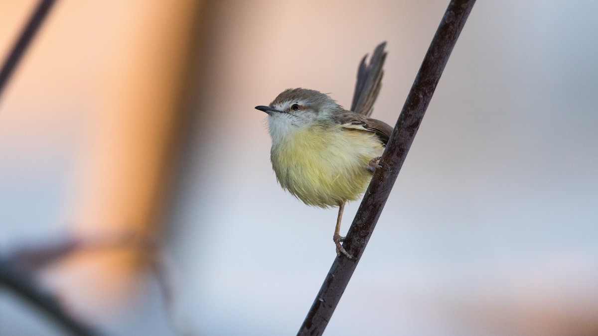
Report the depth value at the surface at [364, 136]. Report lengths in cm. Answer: 32.9 cm.
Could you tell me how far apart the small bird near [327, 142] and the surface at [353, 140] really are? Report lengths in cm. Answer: 1.1 cm.
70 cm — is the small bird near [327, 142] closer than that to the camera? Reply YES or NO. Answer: YES.
